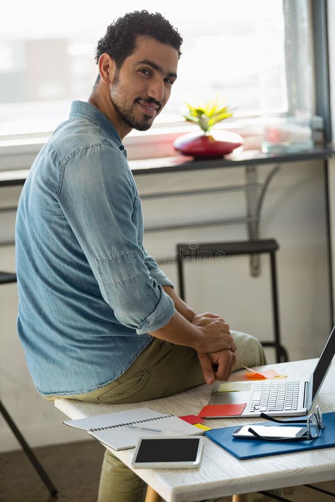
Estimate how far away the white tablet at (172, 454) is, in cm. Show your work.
Edge pixels: (133, 454), (202, 452)
Actual span ≈ 12.8 cm
Span in the image = √((202 - 133)² + (454 - 452)²) = 69 px
Focal length ≈ 1550 px
Distance from the camera = focal length · actual span / span in the image = 1550 · 12.8 / 69 = 287.5 cm
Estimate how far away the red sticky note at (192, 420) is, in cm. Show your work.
Edge pixels: (178, 416), (203, 422)
Actual span ≈ 5.1 cm
Span in the image = √((203 - 178)² + (422 - 416)²) = 26 px
Distance from the camera = focal length · actual span / span in the image = 1550 · 5.1 / 26 = 304.0 cm
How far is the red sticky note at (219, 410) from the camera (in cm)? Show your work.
Edge pixels: (200, 411), (243, 410)
Actual span ≈ 8.8 cm
Span in the image = √((243 - 200)² + (411 - 410)²) = 43 px
Distance from the camera = focal length · actual span / span in the image = 1550 · 8.8 / 43 = 317.2 cm
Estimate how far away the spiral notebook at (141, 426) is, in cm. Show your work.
Edge pixels: (64, 422), (203, 432)
Actual span ≈ 27.5 cm
Span in the image = √((203 - 64)² + (432 - 422)²) = 139 px
Distance from the camera = focal length · actual span / span in the image = 1550 · 27.5 / 139 = 306.7 cm
